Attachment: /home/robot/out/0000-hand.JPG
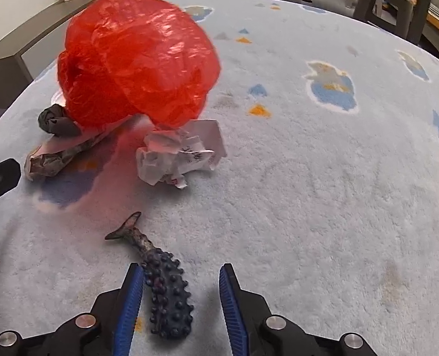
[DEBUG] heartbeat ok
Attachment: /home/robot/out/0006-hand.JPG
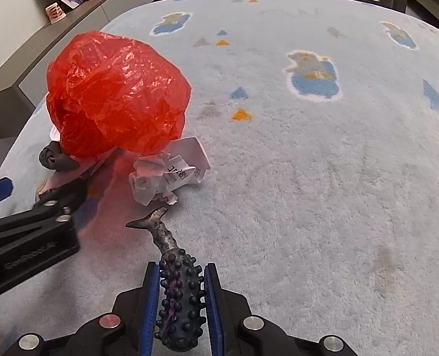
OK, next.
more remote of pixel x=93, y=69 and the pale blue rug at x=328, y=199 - the pale blue rug at x=328, y=199
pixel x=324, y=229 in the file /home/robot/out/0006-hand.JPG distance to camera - 151 mm
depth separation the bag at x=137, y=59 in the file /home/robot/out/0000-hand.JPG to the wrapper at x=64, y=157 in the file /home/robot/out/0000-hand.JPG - 60 mm
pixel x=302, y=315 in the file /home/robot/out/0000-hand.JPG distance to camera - 118 mm
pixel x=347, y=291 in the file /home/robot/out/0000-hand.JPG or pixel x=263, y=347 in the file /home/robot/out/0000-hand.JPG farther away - pixel x=347, y=291 in the file /home/robot/out/0000-hand.JPG
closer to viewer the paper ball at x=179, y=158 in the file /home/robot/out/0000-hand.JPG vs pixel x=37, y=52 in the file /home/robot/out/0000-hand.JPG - the paper ball at x=179, y=158 in the file /home/robot/out/0000-hand.JPG
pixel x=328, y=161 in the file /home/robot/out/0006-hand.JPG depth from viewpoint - 178 mm
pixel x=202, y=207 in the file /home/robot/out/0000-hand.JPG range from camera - 153 mm
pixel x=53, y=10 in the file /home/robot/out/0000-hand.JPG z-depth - 688 mm
